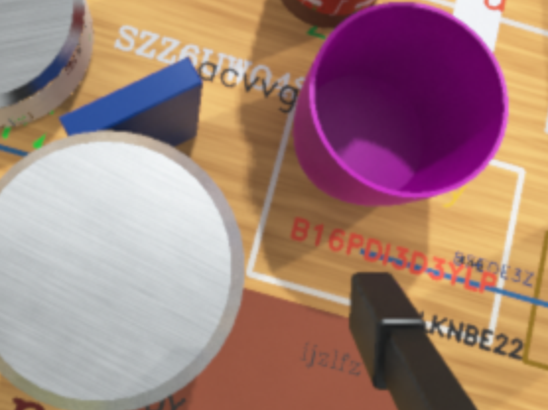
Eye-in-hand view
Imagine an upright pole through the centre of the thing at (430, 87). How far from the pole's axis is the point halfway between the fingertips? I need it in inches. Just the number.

4.7

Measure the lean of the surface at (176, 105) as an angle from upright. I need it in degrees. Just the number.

1

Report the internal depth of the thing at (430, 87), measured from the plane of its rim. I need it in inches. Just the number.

2.4

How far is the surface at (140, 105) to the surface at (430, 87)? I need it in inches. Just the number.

5.3

